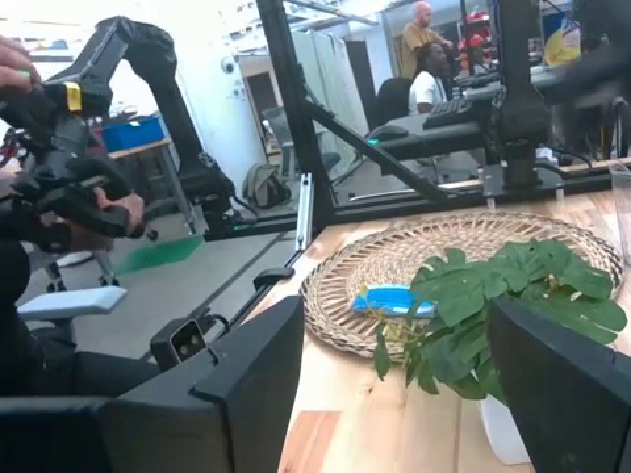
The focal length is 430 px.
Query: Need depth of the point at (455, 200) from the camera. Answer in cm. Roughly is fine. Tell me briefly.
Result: The point at (455, 200) has a depth from the camera of 75cm.
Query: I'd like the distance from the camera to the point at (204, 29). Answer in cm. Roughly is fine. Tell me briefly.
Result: The z-distance from the camera to the point at (204, 29) is 460cm.
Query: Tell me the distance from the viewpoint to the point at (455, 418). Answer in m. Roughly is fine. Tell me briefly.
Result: The depth of the point at (455, 418) is 0.31m.
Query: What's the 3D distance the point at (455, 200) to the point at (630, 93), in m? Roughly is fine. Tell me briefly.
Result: Measured point to point, the point at (455, 200) and the point at (630, 93) are 0.48m apart.
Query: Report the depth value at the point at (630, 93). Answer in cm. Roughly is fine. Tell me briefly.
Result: The z-distance from the camera to the point at (630, 93) is 27cm.
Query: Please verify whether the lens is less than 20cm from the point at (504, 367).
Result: yes
